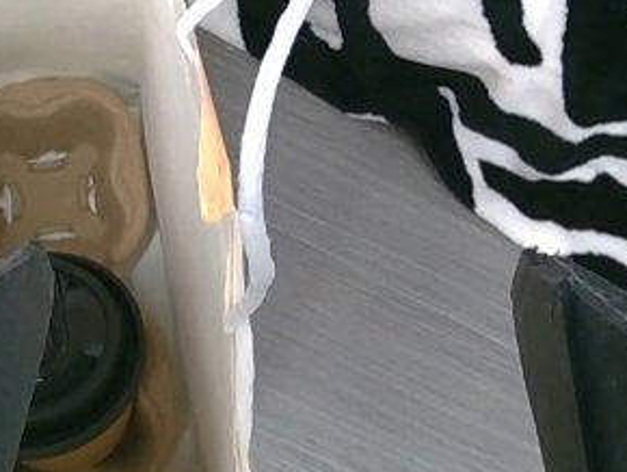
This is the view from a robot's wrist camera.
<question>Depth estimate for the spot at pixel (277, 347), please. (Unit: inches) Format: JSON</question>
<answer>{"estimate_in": 19.2}</answer>
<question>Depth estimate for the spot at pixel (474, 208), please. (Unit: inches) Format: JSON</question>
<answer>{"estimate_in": 20.4}</answer>
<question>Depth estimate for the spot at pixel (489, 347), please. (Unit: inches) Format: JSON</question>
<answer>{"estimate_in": 20.2}</answer>
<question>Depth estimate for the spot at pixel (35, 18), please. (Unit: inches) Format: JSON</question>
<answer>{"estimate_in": 13.3}</answer>
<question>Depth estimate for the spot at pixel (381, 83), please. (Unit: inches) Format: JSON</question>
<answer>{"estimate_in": 19.8}</answer>
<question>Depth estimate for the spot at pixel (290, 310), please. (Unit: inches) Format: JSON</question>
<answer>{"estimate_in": 19.4}</answer>
